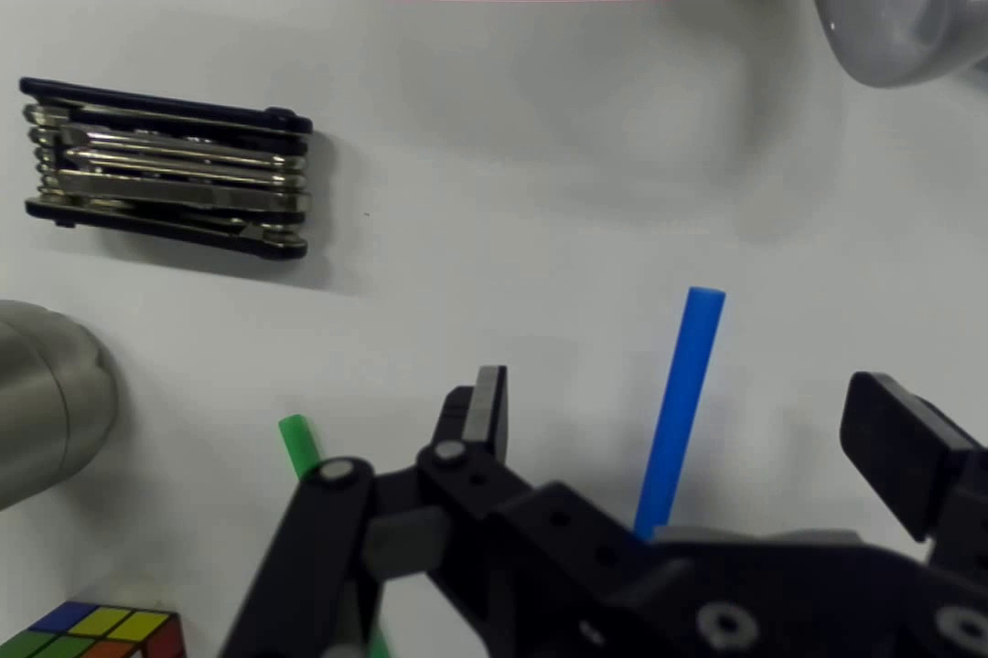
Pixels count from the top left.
The black-and-silver folding multi-tool — real length?
84 mm.
How wide does the hand have to open to take the black-and-silver folding multi-tool?
41 mm.
Quick one: depth of the black-and-silver folding multi-tool?
184 mm.
Give an estimate of the distance between the thin green straw seen at column 301, row 446 and the black-and-silver folding multi-tool seen at column 169, row 169.
101 mm.
